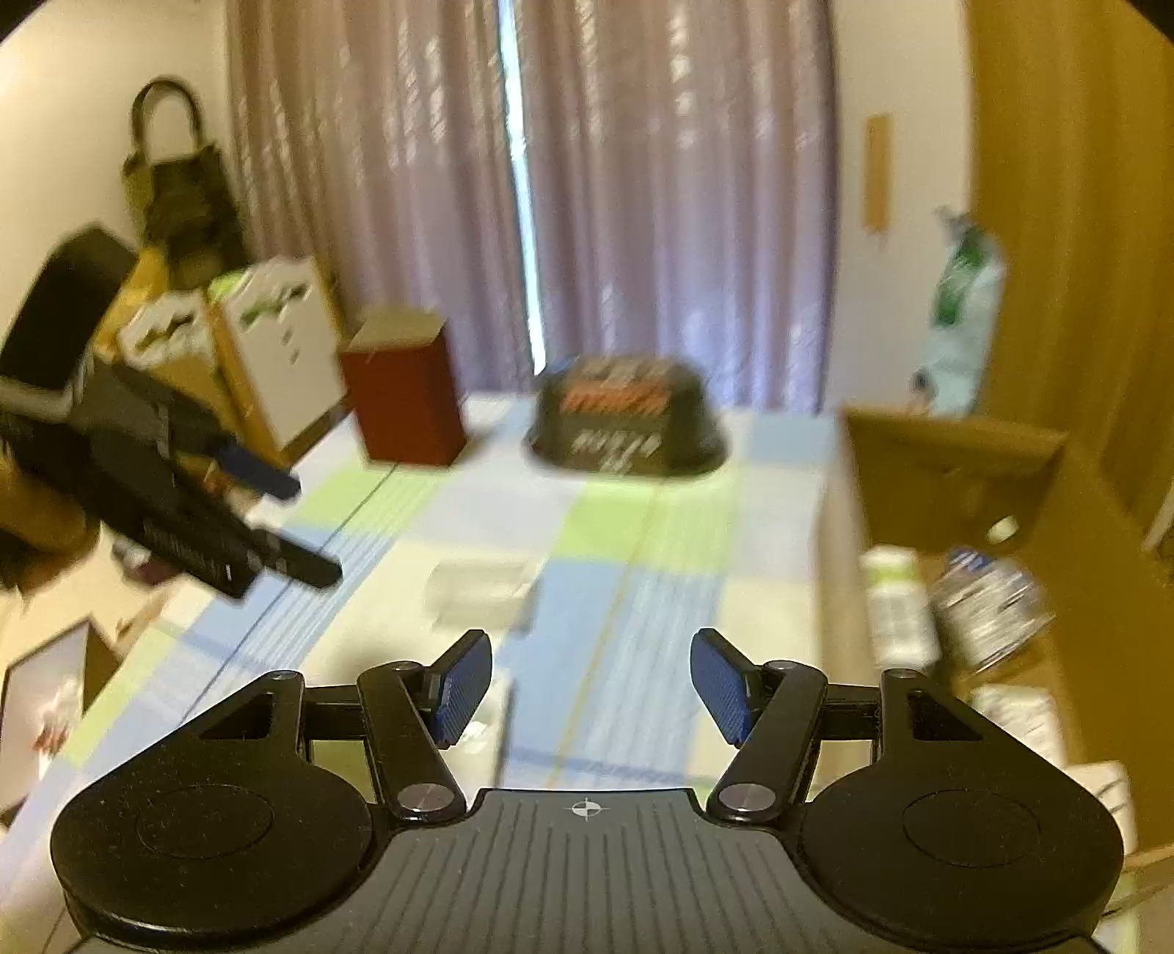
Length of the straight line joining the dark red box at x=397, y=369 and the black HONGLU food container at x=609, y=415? Looks like 208 mm.
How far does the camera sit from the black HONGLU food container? I'd estimate 503 mm.
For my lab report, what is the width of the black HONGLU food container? Maybe 118 mm.
